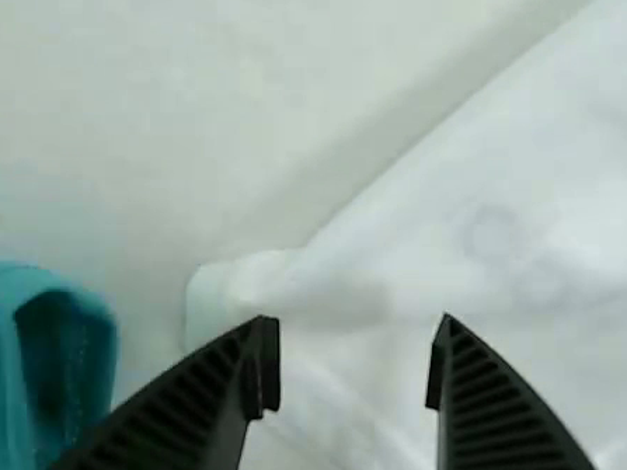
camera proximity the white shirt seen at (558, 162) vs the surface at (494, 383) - the surface at (494, 383)
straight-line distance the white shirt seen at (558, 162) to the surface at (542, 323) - 39 millimeters
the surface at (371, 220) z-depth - 143 millimeters
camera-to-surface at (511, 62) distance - 132 millimeters
